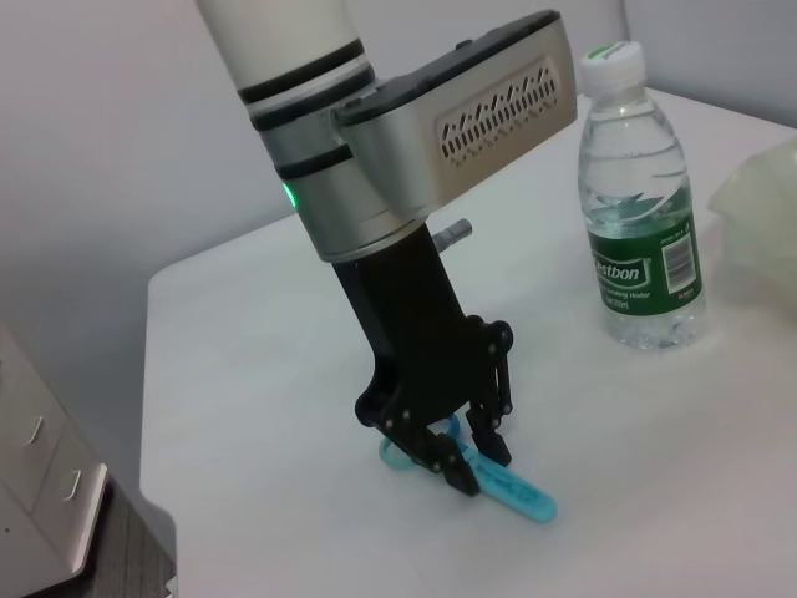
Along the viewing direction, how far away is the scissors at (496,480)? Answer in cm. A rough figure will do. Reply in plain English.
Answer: The z-distance from the camera to the scissors at (496,480) is 40 cm.
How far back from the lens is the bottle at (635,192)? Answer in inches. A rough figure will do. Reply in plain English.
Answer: The bottle at (635,192) has a depth from the camera of 16 in.
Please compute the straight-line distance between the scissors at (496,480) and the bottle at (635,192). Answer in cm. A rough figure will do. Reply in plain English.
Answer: Measured in 3D, the distance from the scissors at (496,480) to the bottle at (635,192) is 17 cm.
